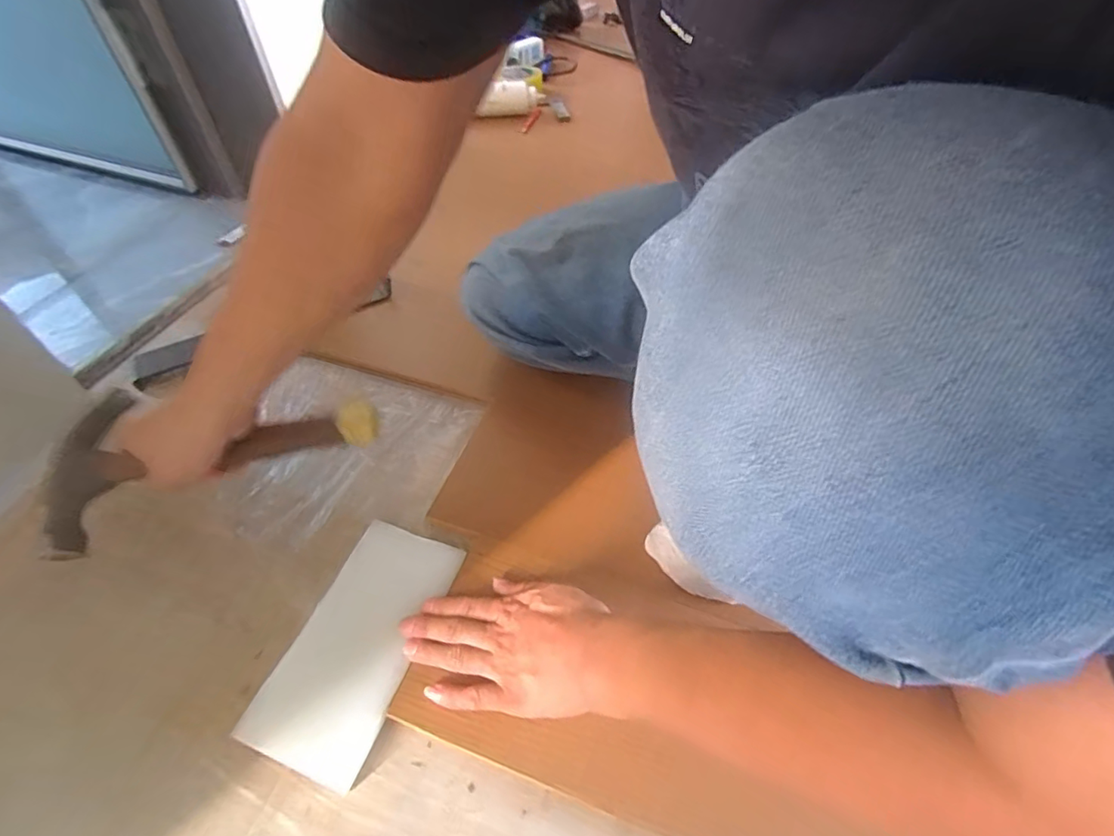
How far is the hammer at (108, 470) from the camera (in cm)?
48.3
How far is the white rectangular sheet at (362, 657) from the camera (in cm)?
45.8
